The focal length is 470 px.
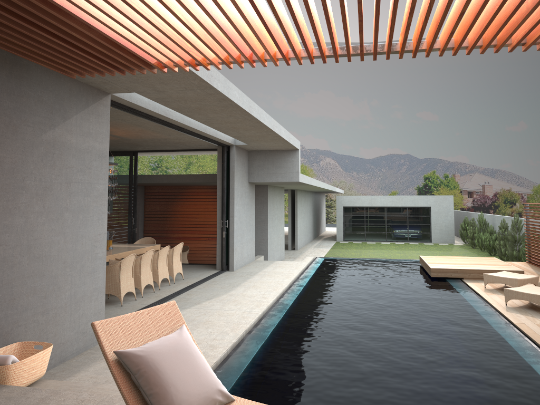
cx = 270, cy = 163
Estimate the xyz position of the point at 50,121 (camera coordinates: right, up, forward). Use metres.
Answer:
(-2.41, 0.46, 5.11)

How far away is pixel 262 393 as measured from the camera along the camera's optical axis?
4436 millimetres

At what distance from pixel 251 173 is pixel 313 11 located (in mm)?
10452

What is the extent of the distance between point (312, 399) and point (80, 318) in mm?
2975

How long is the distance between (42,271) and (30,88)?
1.93m

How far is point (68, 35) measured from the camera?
142 inches

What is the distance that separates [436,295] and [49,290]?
7.00m

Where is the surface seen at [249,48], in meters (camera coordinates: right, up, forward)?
(-0.17, 0.95, 3.83)

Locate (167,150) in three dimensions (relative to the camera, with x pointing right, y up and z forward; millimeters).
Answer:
(-2940, 370, 13427)

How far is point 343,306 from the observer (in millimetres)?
8056

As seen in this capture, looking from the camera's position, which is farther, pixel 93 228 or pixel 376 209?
pixel 376 209

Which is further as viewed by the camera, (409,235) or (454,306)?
(409,235)

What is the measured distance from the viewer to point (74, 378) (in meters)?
4.80

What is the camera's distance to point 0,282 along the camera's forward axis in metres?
4.38

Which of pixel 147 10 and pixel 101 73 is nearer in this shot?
pixel 147 10

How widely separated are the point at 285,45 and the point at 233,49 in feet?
1.49

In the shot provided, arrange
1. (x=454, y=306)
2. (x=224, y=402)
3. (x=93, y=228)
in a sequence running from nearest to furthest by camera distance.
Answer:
(x=224, y=402) → (x=93, y=228) → (x=454, y=306)

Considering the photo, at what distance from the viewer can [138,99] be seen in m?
7.09

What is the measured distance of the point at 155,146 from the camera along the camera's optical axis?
12.5 meters

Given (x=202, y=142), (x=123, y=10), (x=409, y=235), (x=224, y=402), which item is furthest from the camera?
(x=409, y=235)

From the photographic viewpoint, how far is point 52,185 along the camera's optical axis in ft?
16.9

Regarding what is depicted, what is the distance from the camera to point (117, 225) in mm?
13594

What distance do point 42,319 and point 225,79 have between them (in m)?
3.67
